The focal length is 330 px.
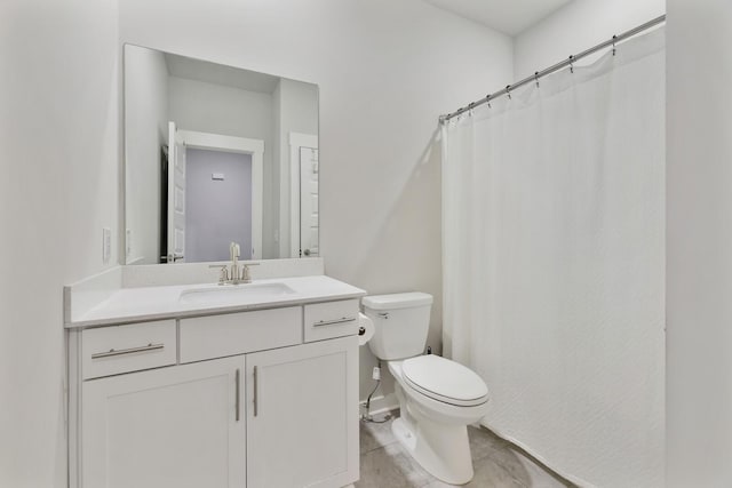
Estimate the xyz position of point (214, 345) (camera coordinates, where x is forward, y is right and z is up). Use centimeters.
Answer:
(111, -51, -34)

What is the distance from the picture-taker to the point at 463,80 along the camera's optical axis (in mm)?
2301

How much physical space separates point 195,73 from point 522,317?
6.55ft

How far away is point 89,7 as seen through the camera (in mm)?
1080

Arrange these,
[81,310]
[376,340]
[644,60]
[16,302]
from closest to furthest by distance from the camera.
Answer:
[16,302] → [81,310] → [644,60] → [376,340]

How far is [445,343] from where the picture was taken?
2.15m

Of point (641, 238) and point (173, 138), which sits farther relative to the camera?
point (173, 138)

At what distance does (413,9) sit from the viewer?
2098mm

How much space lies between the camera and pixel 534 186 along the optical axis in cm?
160

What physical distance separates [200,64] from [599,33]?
2.28 m

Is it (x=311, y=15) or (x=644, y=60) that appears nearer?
(x=644, y=60)

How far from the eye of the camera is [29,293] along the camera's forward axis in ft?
2.29

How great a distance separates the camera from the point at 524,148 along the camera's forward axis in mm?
1647

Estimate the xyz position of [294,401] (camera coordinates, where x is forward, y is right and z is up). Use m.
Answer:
(1.24, -0.27, -0.60)

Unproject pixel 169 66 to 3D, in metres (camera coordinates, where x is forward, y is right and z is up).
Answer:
(1.52, -0.91, 0.82)

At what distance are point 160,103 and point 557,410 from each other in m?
2.32

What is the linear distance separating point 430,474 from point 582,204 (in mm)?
1387

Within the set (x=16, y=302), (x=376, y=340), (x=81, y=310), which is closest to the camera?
(x=16, y=302)

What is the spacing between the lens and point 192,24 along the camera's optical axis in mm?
1535

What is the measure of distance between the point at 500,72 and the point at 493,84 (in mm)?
122

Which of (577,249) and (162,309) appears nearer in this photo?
(162,309)

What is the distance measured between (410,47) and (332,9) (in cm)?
53

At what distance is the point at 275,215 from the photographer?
1.75m
